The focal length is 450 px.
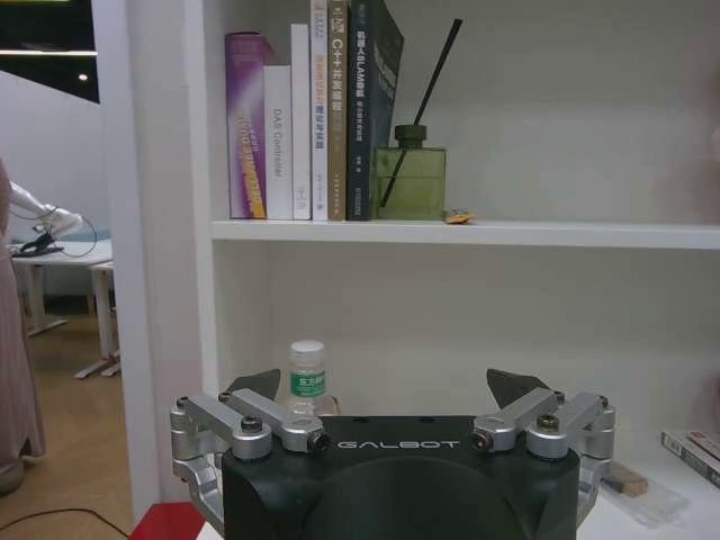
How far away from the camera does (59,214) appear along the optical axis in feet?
8.65

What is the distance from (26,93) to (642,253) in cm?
463.6

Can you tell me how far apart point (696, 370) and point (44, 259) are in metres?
3.35

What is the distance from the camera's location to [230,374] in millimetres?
529

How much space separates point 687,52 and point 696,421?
1.884 feet

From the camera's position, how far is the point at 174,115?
27.05 inches

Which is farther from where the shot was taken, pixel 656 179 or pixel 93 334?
pixel 93 334

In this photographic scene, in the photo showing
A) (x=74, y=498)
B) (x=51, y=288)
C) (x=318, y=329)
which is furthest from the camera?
(x=51, y=288)

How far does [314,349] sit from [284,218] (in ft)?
0.51

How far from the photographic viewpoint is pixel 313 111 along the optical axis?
489mm

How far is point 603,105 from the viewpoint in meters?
0.65

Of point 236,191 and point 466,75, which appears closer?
point 236,191

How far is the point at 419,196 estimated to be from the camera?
0.56 metres

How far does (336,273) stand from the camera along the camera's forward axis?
0.71 m

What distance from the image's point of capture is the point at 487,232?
0.45 m

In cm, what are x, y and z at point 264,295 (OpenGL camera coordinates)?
(-14.8, -2.9, -68.1)

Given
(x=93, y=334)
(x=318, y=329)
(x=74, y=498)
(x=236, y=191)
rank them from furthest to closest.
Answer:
(x=93, y=334) → (x=74, y=498) → (x=318, y=329) → (x=236, y=191)

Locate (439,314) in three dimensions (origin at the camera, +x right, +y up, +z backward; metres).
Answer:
(0.125, -0.061, -0.716)

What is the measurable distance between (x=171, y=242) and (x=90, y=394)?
2306 millimetres

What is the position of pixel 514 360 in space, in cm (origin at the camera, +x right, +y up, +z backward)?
(25.0, -13.7, -72.4)

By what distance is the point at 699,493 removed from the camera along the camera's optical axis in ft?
1.90

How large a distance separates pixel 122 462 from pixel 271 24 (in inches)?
74.95

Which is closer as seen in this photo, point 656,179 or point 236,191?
point 236,191
